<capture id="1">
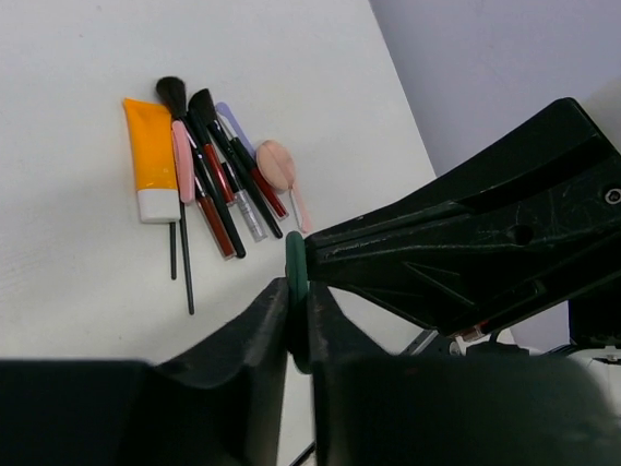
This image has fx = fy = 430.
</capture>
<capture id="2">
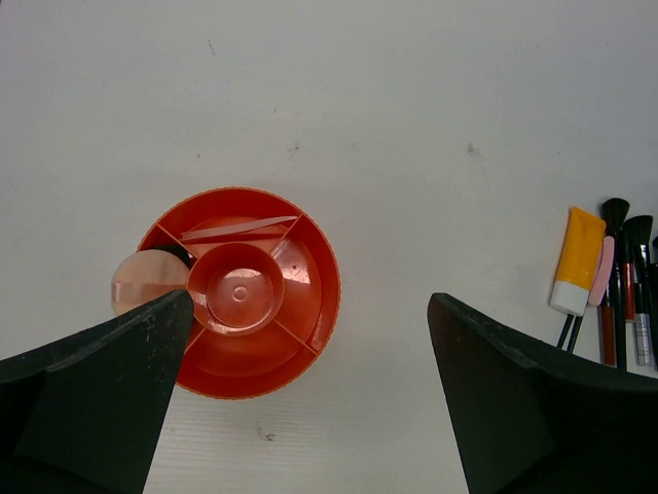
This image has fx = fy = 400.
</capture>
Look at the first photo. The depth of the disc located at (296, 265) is 14.6 cm.
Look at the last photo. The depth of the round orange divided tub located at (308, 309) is 30.5 cm.
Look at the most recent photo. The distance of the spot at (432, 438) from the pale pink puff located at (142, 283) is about 29.8 cm.
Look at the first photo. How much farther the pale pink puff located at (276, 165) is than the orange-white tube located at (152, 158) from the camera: 9.3 cm.
